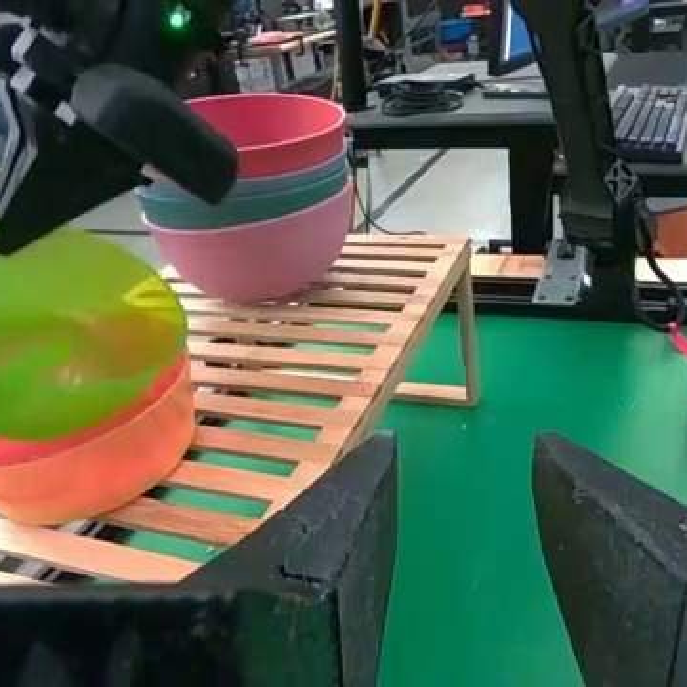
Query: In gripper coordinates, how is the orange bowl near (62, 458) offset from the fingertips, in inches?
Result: 6.0 inches to the left; 2.8 inches down; 4.8 inches forward
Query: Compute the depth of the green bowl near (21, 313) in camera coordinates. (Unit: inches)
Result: about 10.5 inches
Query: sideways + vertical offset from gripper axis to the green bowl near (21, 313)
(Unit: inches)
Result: 7.1 inches to the left; 0.8 inches down
